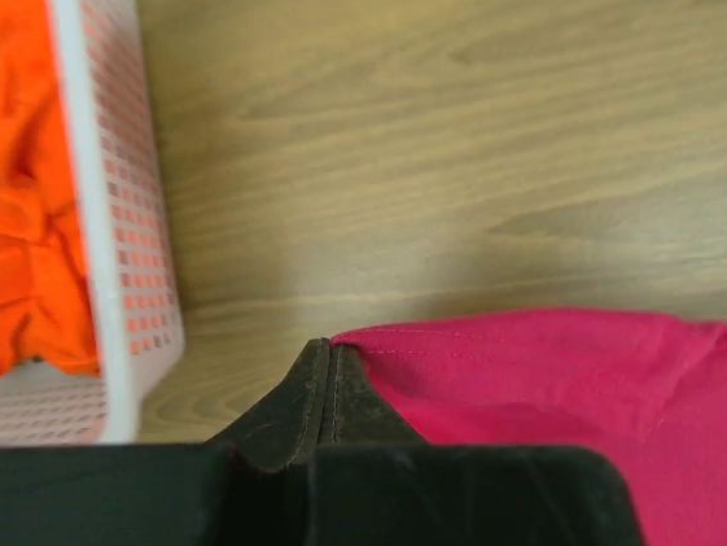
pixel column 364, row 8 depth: 284 mm
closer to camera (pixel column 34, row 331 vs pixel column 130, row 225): pixel column 130, row 225
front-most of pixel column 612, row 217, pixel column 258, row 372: pixel column 612, row 217
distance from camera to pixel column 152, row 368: 239 mm
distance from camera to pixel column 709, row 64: 247 mm
